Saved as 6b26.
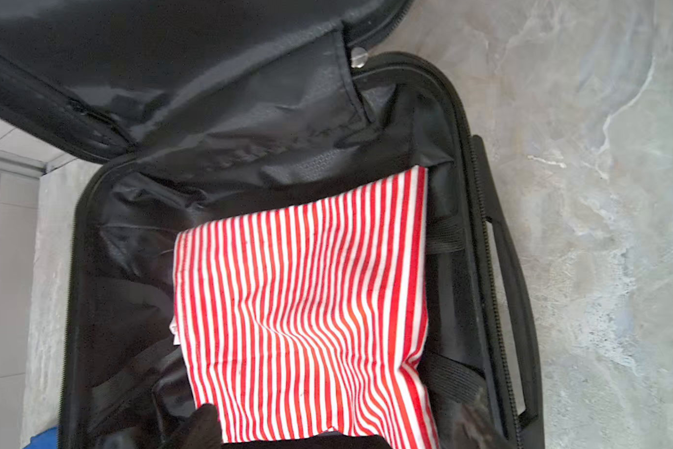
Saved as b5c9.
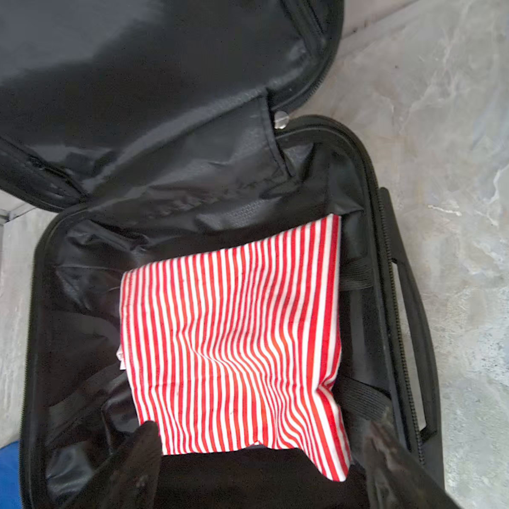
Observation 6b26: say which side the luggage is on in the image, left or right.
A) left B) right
A) left
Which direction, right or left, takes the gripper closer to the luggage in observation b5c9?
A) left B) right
A) left
